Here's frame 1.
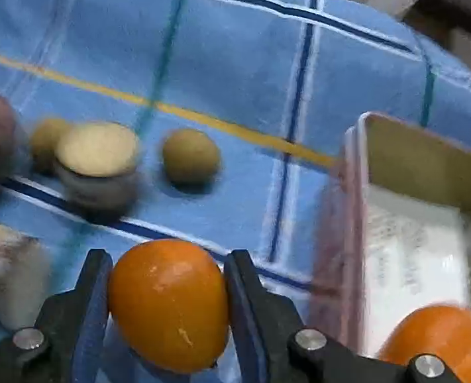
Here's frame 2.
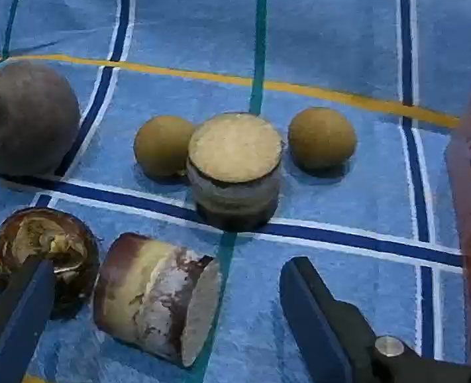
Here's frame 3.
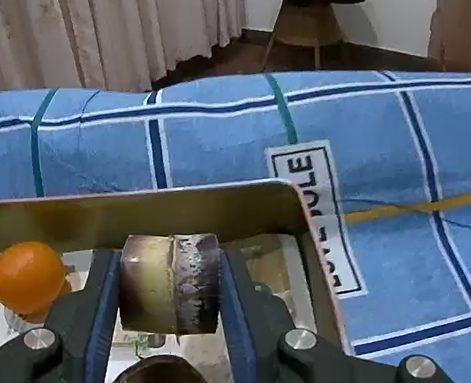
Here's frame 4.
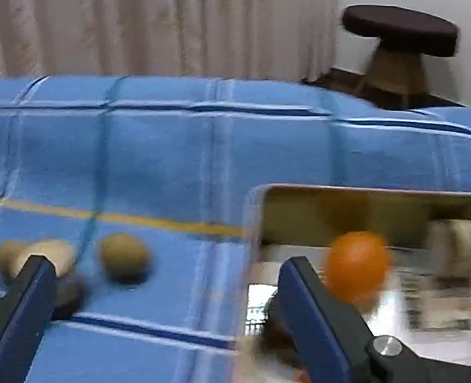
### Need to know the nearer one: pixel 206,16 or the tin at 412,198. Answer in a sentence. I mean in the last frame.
Of pixel 206,16 and the tin at 412,198, the camera is closer to the tin at 412,198.

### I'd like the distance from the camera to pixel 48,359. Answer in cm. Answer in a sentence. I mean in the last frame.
Pixel 48,359 has a depth from the camera of 17.0 cm.

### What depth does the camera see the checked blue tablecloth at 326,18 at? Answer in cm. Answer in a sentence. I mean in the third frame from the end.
The checked blue tablecloth at 326,18 has a depth from the camera of 19.3 cm.

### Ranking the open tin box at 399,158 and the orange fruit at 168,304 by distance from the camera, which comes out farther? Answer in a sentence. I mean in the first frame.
Measured from the camera, the farther of the open tin box at 399,158 and the orange fruit at 168,304 is the open tin box.

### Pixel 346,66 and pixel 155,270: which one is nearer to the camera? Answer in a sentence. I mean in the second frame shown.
Comparing pixel 346,66 with pixel 155,270, the nearer to the camera is pixel 155,270.

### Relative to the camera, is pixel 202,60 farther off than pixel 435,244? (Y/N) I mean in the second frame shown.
Y

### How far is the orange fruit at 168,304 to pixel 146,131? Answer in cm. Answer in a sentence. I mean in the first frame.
Between the orange fruit at 168,304 and pixel 146,131, the distance is 12.4 cm.

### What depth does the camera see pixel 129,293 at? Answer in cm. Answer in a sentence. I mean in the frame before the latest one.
Pixel 129,293 appears at a camera distance of 11.4 cm.

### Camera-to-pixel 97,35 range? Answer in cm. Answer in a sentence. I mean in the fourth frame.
Measured from the camera, pixel 97,35 is 110.7 cm away.

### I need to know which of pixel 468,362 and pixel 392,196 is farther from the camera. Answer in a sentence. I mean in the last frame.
Ranking pixel 468,362 and pixel 392,196 by depth, the farther comes out as pixel 392,196.

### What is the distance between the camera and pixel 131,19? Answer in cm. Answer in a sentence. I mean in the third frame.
Along the camera's viewing axis, pixel 131,19 is 152.4 cm out.

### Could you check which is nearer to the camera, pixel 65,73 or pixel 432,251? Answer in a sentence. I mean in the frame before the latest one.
Between pixel 65,73 and pixel 432,251, the one that comes first in depth is pixel 432,251.

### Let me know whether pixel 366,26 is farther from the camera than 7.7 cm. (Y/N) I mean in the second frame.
Y

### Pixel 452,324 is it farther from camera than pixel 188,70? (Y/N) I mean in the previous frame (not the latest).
N

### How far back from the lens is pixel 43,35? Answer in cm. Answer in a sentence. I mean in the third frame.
Pixel 43,35 sits 113.7 cm from the camera.

